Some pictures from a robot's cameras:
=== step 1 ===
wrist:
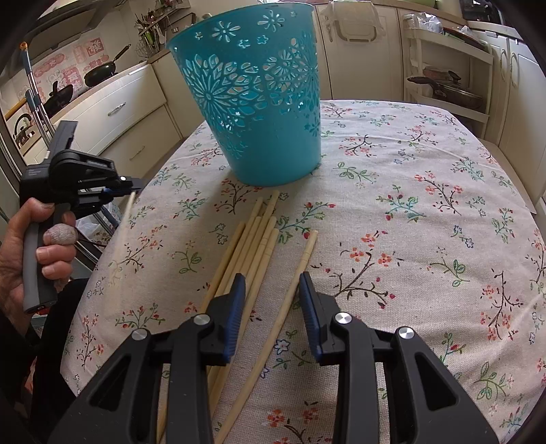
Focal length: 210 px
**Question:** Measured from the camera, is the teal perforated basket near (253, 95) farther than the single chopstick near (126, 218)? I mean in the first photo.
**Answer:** nope

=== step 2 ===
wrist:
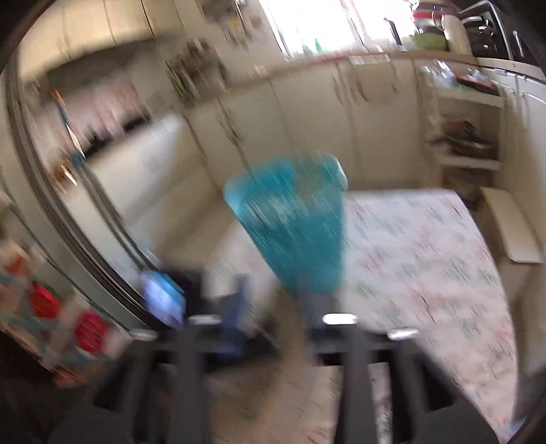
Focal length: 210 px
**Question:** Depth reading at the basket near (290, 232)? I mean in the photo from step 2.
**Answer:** approx. 8.1 in

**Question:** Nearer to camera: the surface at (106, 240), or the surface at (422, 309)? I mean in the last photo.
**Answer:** the surface at (422, 309)

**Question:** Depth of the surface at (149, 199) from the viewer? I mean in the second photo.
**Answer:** approx. 44.3 in

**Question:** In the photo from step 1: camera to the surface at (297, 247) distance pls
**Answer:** approx. 5.9 in

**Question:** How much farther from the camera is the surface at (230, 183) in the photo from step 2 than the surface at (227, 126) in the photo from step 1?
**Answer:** 56.2 in

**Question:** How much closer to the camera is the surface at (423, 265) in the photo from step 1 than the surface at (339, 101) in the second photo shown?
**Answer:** 29.8 in

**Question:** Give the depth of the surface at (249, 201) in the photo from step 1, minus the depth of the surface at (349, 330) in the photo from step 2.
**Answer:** 4.7 in

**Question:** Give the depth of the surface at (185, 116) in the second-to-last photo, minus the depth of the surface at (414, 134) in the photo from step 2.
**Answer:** 17.4 in

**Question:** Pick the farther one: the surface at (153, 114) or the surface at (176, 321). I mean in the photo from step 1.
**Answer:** the surface at (153, 114)

